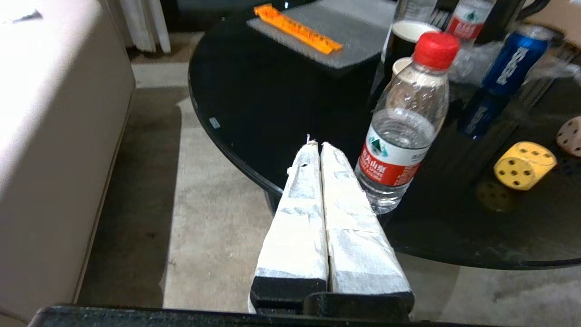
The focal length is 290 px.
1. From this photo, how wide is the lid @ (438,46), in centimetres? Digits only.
3.1
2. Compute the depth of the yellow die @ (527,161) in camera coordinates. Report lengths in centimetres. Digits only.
38.3
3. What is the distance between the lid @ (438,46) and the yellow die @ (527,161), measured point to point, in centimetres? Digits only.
26.5
